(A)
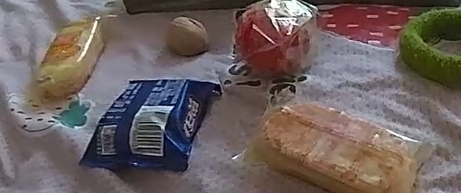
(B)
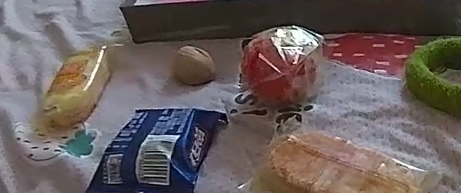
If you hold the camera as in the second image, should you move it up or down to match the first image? Down
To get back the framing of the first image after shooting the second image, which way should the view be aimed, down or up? Down
